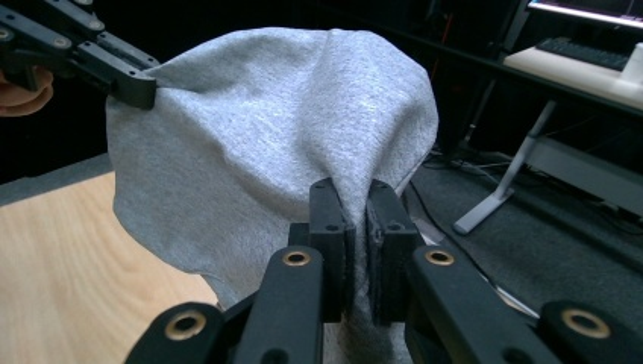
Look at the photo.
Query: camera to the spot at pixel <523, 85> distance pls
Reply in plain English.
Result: 927 mm, roughly.
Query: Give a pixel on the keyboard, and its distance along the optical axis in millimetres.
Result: <587, 53>, 1150 mm
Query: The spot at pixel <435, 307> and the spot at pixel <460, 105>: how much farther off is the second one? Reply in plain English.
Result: By about 1828 mm.
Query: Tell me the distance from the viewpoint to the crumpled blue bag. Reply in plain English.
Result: I can't find the crumpled blue bag in this picture.
